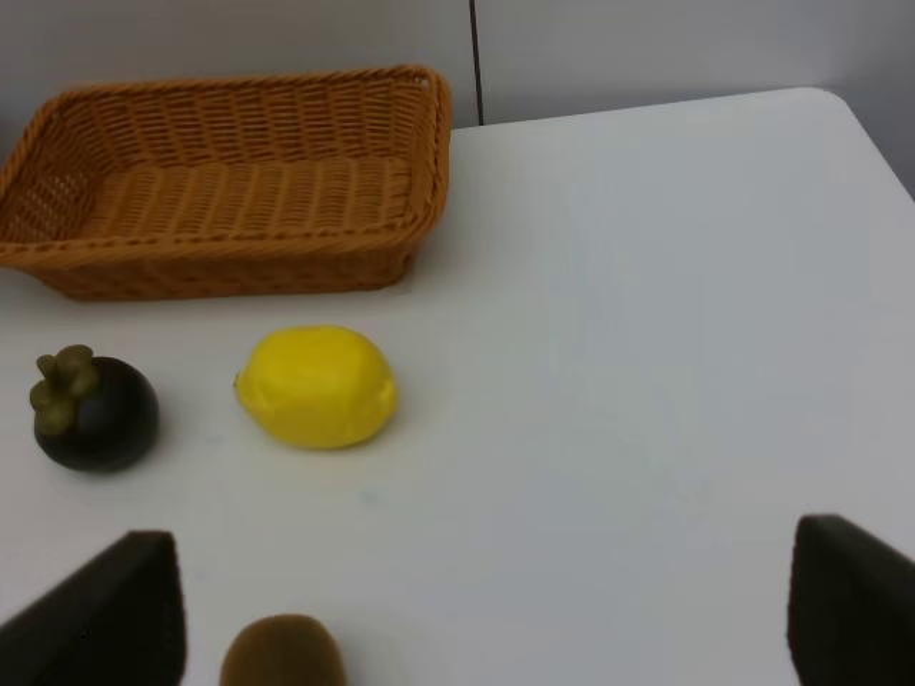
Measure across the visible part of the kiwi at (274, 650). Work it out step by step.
Physical size ≈ 4.4 cm
Opposite edges: (229, 650), (338, 650)
Size in the image = 338 - 229 = 109 px
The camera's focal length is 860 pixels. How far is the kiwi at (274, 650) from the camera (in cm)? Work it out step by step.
Depth = focal length * physical size / size in the image = 860 * 4.4 / 109 = 34.7 cm
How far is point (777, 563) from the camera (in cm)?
40.5
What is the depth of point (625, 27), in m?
0.64
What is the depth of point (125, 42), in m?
0.64
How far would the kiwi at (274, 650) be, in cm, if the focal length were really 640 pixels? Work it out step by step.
Depth = focal length * physical size / size in the image = 640 * 4.4 / 109 = 25.8 cm
